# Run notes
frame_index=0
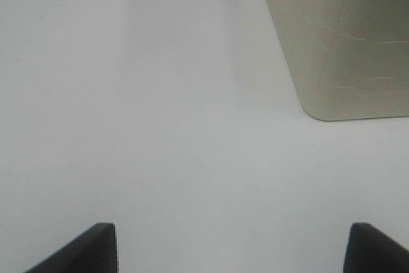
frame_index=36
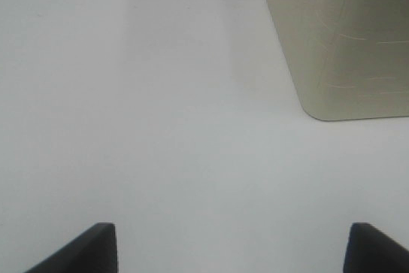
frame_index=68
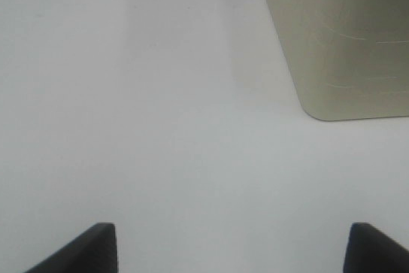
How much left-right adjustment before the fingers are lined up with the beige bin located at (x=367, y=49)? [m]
Right: 0.135m.
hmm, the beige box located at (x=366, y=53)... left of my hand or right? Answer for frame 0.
Right.
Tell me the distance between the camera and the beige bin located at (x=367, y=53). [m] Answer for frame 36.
0.366m.
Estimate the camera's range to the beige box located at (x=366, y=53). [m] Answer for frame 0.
0.366m.
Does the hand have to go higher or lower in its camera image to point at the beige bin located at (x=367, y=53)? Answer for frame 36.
Up.
